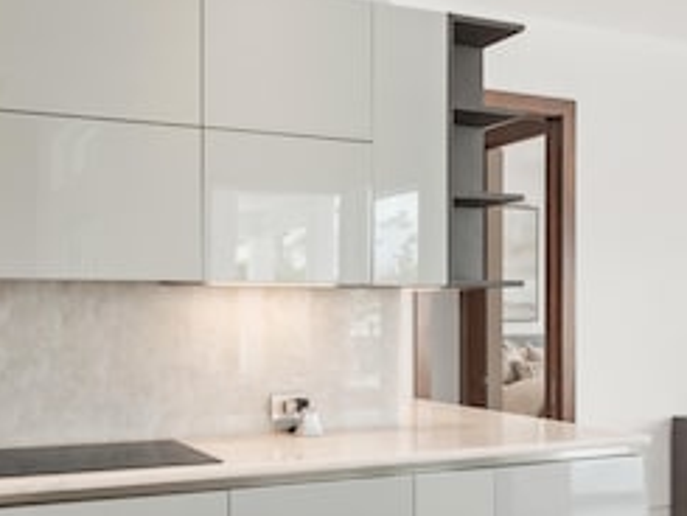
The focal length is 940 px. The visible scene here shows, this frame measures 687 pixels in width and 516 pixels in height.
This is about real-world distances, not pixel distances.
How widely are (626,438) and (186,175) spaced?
65.2 inches

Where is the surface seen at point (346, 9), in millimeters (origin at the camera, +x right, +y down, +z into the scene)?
(4, -782, 3041)

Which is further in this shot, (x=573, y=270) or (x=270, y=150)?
(x=573, y=270)

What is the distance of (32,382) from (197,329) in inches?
21.7

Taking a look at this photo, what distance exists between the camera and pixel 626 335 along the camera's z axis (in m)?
5.06

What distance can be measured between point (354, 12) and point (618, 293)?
8.61 feet

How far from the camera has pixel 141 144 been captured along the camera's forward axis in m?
2.70

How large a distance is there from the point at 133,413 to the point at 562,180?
2.81 m

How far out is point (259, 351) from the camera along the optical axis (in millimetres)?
3143

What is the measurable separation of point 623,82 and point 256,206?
3001 millimetres

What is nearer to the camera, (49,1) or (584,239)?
(49,1)

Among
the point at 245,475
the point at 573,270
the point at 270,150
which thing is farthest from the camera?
the point at 573,270

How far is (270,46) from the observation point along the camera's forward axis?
9.55 ft

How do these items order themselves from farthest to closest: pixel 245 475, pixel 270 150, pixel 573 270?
pixel 573 270, pixel 270 150, pixel 245 475

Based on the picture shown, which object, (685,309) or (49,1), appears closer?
(49,1)

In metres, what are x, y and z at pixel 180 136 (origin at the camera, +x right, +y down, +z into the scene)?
(-0.48, -0.35, 2.76)

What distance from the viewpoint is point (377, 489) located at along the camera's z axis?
264 centimetres

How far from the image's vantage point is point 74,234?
2.59 m

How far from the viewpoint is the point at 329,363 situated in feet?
10.7

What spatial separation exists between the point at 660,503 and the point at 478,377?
1.20 m

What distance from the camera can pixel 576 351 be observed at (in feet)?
16.0

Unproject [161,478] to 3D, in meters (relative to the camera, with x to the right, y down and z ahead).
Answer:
(-0.47, 0.57, 2.36)

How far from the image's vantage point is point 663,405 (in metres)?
5.14
